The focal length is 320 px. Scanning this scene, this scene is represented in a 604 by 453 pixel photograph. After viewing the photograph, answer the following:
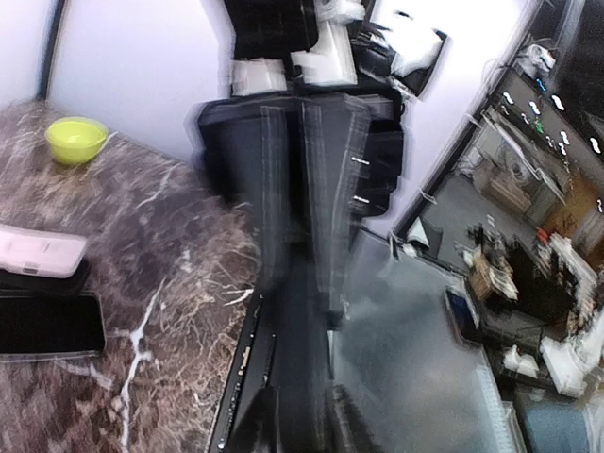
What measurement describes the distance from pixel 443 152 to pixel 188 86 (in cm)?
57.9

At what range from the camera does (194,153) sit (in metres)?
0.720

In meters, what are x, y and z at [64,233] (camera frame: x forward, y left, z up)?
(0.366, 0.313, -0.008)

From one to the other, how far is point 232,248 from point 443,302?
0.486 m

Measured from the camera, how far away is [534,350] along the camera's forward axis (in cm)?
63.9

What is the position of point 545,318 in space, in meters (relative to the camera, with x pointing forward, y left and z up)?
(2.290, -2.331, -0.839)

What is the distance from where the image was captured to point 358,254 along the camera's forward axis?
673 millimetres

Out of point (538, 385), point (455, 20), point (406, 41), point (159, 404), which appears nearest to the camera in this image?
point (159, 404)

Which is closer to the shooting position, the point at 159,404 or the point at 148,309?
the point at 159,404

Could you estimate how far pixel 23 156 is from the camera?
0.428m

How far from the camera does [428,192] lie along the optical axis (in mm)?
681

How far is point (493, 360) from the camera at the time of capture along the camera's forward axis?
1.875 ft

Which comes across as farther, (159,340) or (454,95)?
(454,95)

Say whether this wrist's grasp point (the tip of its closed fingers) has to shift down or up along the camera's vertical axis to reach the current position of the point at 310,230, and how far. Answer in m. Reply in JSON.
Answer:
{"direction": "up", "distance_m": 0.053}

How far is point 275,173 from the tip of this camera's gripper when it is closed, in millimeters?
77

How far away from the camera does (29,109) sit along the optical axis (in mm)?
539

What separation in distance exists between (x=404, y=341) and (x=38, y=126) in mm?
829

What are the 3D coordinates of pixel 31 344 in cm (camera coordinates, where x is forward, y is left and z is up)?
(23.2, 25.9, -11.5)

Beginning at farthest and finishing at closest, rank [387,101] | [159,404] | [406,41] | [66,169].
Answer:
1. [66,169]
2. [406,41]
3. [159,404]
4. [387,101]

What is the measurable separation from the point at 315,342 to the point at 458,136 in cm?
67.0

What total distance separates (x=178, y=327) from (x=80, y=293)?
0.397 ft

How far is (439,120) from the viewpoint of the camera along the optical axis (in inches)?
24.07

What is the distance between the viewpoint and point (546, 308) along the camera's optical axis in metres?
2.297

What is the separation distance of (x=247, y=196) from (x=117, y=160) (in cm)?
55.7

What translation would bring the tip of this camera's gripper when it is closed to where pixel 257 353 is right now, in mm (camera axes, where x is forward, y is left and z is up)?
(281, 47, -99)

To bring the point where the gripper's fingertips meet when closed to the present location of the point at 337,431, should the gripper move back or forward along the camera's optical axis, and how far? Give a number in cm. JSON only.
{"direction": "back", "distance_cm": 2.9}

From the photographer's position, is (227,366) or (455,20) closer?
(227,366)
